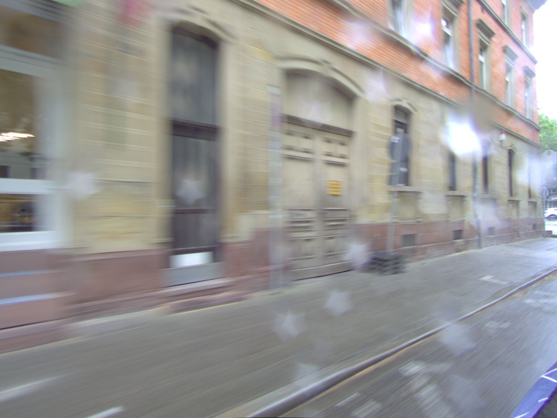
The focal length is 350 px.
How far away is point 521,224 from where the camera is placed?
15.1m

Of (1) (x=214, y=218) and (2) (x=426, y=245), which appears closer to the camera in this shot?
(1) (x=214, y=218)

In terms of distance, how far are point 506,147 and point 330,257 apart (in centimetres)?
1140

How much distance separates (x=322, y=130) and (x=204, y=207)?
316cm

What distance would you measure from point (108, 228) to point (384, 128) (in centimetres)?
646

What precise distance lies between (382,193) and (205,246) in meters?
4.64

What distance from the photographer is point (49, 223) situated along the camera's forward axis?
13.9 feet

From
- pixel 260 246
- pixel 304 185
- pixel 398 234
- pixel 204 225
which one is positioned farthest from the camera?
pixel 398 234

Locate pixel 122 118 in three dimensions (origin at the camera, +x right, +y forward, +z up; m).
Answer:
(-1.93, 4.26, 1.08)

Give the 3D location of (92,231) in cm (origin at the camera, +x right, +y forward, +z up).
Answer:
(-217, 402, -26)

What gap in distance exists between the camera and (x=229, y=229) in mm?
5269

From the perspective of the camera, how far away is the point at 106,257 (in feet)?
13.4

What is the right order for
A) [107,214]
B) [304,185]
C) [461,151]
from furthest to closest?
[461,151], [304,185], [107,214]

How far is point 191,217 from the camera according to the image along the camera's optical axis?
5.07 m

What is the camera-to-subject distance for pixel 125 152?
14.0 feet

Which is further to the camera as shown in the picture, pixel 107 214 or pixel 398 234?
pixel 398 234

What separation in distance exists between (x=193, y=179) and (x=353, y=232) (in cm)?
398

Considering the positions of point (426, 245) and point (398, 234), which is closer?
point (398, 234)

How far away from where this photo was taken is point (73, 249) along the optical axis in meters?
3.89

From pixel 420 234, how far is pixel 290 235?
4390 mm

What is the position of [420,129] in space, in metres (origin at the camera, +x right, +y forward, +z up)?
(3.85, 9.40, 2.09)

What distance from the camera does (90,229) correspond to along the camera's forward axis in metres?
4.00

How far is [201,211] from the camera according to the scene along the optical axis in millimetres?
5157
